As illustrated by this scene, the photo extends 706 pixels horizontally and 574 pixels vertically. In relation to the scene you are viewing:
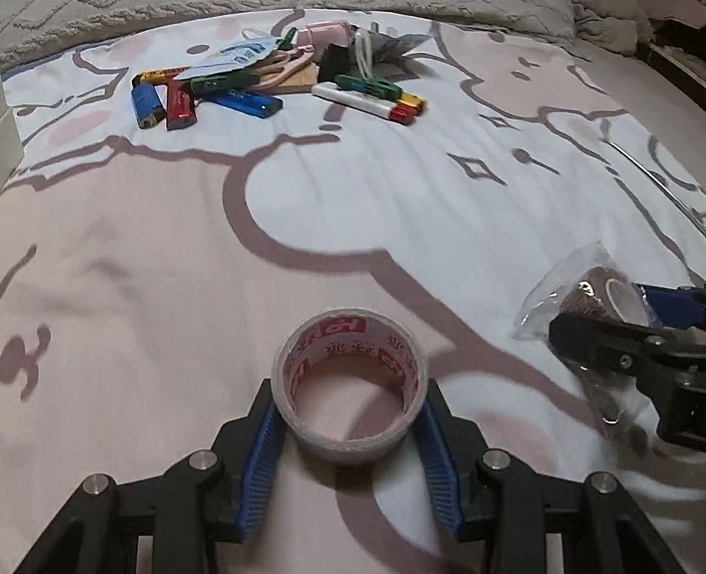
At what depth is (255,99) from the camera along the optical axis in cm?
22.9

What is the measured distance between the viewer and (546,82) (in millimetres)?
349

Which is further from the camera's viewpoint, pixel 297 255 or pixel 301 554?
pixel 297 255

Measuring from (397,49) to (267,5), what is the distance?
0.354 m

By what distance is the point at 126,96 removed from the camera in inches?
9.88

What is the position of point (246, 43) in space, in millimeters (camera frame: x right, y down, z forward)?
(-91, -212, 262)

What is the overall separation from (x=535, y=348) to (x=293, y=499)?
0.103m

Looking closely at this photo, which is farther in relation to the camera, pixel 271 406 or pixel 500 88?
pixel 500 88

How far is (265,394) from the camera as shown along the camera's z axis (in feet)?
0.338

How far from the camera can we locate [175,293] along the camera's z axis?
5.27 inches

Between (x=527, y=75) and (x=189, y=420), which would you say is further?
(x=527, y=75)

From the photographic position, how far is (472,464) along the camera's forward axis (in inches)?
2.94

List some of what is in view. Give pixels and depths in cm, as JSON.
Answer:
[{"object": "bedsheet", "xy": [169, 257], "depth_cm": 14.4}]

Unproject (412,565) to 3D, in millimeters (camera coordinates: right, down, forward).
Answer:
(17, 78, 82)

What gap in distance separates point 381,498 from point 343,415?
2.9 cm

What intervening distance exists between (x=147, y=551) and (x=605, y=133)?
439 millimetres

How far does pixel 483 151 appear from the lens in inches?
8.68

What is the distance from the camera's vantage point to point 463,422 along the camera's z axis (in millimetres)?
89
